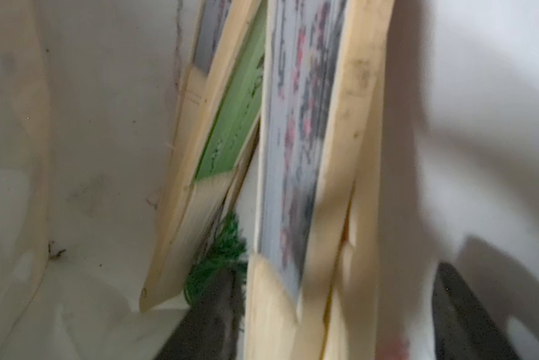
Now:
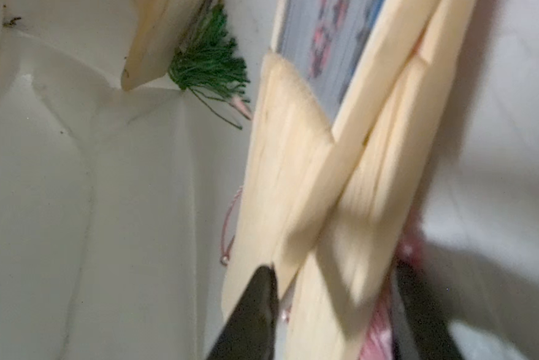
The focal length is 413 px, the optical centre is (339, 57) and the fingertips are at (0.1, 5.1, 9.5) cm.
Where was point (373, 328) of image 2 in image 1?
out of view
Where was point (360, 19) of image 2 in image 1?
[303, 220]
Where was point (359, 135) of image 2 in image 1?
[318, 315]
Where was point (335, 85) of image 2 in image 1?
[295, 274]
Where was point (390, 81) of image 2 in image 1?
[332, 264]
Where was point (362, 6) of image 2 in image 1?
[303, 210]
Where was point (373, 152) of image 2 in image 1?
[333, 329]
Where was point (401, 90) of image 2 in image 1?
[341, 270]
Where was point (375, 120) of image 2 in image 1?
[329, 299]
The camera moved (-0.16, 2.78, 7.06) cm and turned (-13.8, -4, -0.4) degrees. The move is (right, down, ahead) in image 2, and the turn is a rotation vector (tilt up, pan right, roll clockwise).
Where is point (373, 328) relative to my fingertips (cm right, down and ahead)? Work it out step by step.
Match in image 1: out of view, so can't triangulate
Depth ~ 9.3 cm
Right of the camera ~ 0.8 cm
Down from the camera ~ 5.7 cm
From the fingertips = (right, down, depth) - fingertips = (0.8, 5.7, 9.3) - (0.1, 5.1, 9.5) = (0.7, 0.6, -0.2) cm
Between the fingers? yes
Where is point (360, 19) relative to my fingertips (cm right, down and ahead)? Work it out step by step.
Match in image 1: (303, 220)
Lens distortion: small, but non-square pixels can throw off triangulation
Depth ~ 7.7 cm
Right of the camera = (x - centre x) * depth / focal length = (360 - 339) * 7.7 / 413 = 0.4 cm
Down from the camera = (y - centre y) * depth / focal length = (19 - 57) * 7.7 / 413 = -0.7 cm
From the fingertips = (right, down, depth) - fingertips = (0.4, -0.7, 7.7) - (0.1, 5.1, 9.5) = (0.3, -5.8, -1.8) cm
Between the fingers? no
